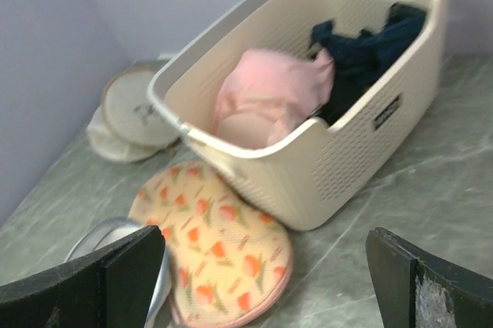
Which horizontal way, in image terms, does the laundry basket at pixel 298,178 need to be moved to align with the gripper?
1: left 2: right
1: left
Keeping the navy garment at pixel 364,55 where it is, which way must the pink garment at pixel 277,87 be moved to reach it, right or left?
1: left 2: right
2: right
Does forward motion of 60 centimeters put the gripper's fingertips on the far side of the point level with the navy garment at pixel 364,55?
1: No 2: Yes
2: Yes
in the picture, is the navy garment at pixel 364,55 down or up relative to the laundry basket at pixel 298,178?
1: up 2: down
1: up
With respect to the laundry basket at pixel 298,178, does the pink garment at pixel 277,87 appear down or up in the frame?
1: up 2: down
1: up
